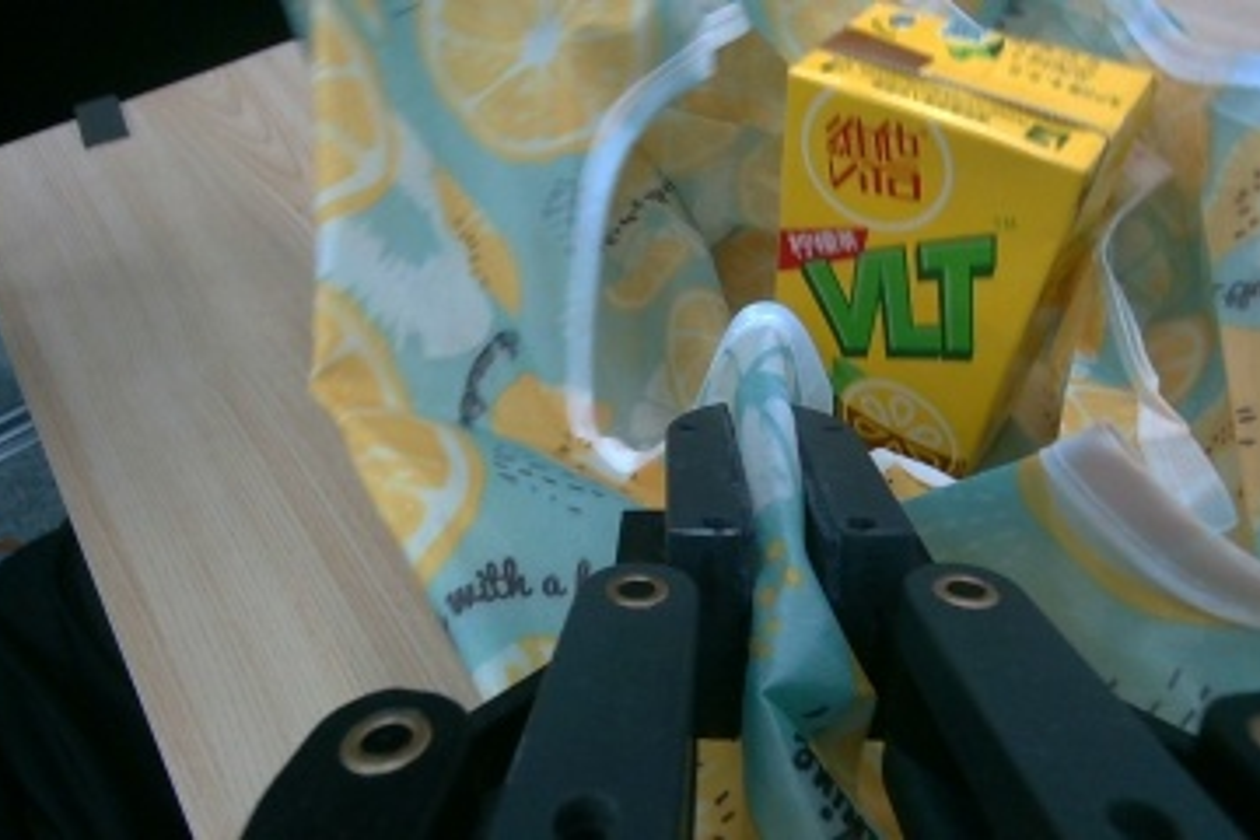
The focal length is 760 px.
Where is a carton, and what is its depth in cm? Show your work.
Pixel: (929, 229)
Edges: (780, 168), (1062, 276)
Apparent span = sqrt((1062 - 780)^2 + (276 - 168)^2) = 302 px
Actual span: about 6.4 cm
Depth = focal length * actual span / apparent span = 760 * 6.4 / 302 = 16.1 cm
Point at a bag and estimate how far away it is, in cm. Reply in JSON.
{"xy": [474, 351], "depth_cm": 21.1}
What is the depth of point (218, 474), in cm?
24.1
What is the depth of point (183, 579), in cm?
21.7
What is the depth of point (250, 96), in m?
0.402
